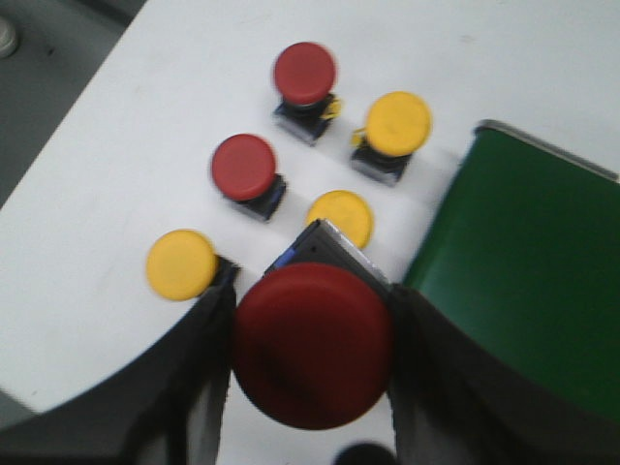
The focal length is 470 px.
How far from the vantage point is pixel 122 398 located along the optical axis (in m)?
0.069

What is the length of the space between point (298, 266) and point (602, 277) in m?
0.211

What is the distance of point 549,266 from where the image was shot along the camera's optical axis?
25.7cm

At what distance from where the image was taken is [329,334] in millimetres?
112

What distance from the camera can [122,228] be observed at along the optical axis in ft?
1.112

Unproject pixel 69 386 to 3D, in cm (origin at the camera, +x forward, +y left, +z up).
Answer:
(31.6, 16.0, -11.6)

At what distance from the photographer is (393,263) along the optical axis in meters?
0.328

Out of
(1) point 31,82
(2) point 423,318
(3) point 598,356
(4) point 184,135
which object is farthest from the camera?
(1) point 31,82

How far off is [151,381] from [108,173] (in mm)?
304

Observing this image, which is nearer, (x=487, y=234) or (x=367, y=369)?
(x=367, y=369)

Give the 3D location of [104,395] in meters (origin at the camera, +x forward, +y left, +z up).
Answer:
(0.070, 0.030, -0.027)

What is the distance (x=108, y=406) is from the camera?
0.066 metres

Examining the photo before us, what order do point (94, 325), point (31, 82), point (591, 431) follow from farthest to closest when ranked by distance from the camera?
point (31, 82)
point (94, 325)
point (591, 431)

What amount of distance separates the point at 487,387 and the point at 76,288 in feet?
1.050

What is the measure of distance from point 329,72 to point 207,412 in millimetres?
221

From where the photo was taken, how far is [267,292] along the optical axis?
0.115 m

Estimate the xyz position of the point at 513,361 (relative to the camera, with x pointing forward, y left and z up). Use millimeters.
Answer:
(247, -105, -78)

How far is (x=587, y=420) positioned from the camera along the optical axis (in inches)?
2.59

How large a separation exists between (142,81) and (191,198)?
10.0 centimetres

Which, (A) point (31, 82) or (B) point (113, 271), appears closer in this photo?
(B) point (113, 271)

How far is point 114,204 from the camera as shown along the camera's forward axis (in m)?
0.343

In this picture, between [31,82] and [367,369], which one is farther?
[31,82]

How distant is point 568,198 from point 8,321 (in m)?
0.363
